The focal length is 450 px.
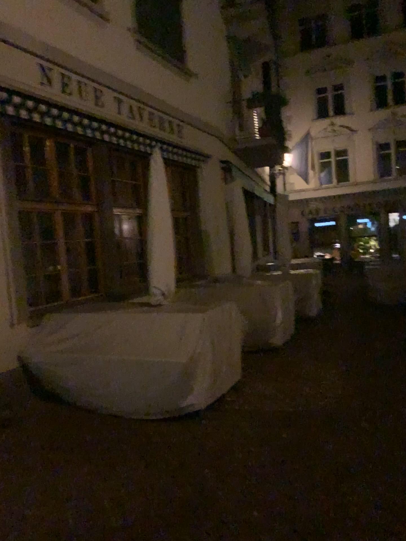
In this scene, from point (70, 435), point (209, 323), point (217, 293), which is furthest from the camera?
point (217, 293)

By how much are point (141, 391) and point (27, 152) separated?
2.65 m

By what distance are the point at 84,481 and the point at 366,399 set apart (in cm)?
267

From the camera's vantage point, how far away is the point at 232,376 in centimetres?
455

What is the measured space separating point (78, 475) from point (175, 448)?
717mm

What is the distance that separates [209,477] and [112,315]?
73.8 inches

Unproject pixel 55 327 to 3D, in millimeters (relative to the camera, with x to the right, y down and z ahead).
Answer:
(-1417, 607, 4332)

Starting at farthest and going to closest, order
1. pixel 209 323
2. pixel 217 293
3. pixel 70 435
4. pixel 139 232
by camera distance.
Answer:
pixel 217 293 → pixel 139 232 → pixel 209 323 → pixel 70 435

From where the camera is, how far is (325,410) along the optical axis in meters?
4.00

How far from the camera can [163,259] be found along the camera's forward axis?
4387 millimetres

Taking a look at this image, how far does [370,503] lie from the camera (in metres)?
2.63

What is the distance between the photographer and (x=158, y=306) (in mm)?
4230

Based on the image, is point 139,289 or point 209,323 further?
point 139,289

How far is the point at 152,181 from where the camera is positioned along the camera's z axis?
423cm

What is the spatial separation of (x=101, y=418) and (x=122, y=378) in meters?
0.45

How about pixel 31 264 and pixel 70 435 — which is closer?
pixel 70 435

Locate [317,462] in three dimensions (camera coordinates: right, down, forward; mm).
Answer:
(791, 1362, 3088)

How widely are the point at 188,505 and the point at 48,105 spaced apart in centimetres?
391

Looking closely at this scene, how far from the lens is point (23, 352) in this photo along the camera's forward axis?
169 inches

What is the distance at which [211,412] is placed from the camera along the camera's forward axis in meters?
3.98

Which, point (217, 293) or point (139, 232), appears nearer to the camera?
point (139, 232)

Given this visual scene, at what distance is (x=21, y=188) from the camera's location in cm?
450

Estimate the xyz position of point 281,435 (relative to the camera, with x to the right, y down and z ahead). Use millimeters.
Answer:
(618, 1334, 3510)
